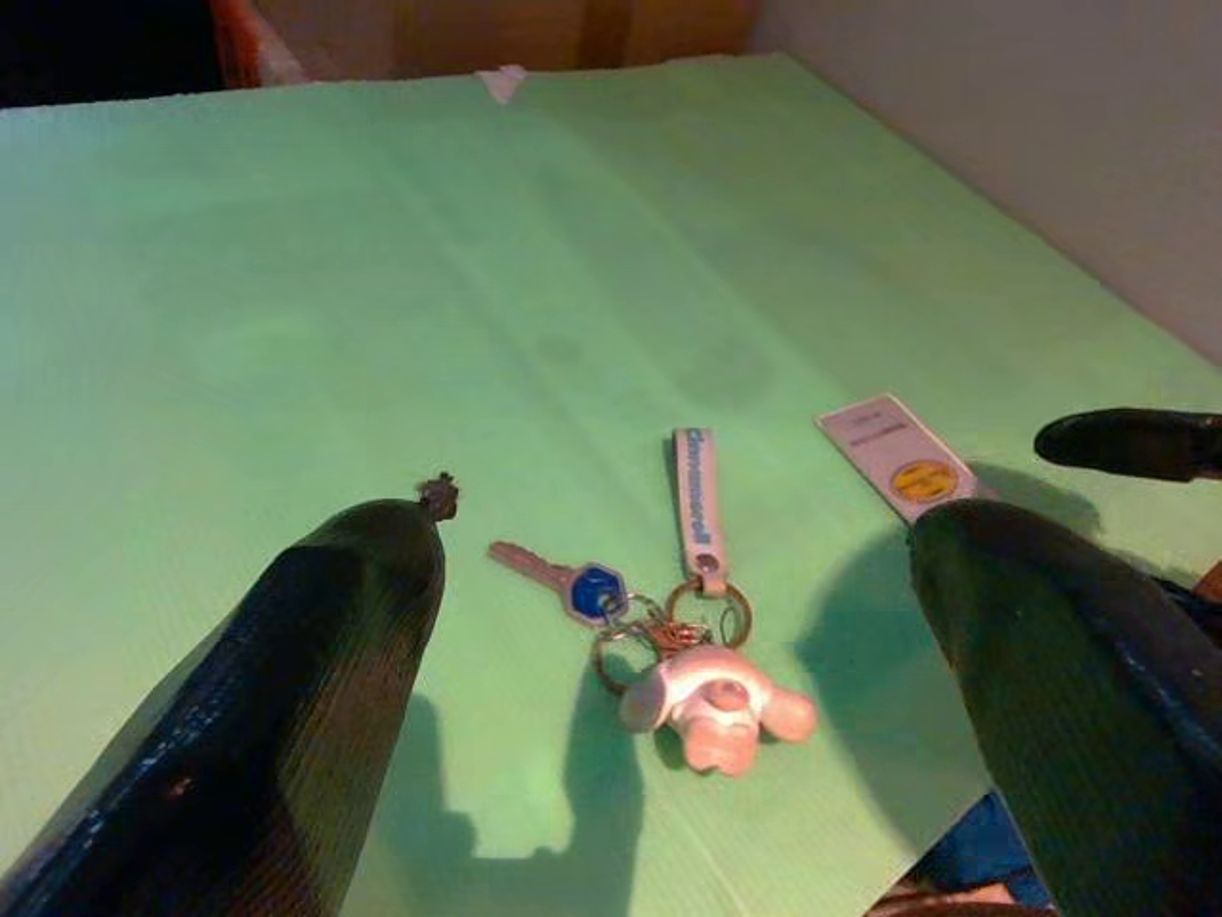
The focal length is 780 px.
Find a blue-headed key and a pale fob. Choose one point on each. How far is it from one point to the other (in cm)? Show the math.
Blue-headed key: at (592, 591), depth ≈ 26.2 cm
Pale fob: at (715, 698), depth ≈ 22.2 cm
Difference in the image plane ≈ 4.4 cm
Depth difference = 26.2 − 22.2 = 4.0 cm
Distance = √(difference in the image plane² + depth difference²) = √(4.4² + 4.0²) = 5.9 cm
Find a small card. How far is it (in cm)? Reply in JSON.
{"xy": [909, 467], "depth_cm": 34.5}
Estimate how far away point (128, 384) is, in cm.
27.7
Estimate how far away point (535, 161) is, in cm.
43.5
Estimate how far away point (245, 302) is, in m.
0.315
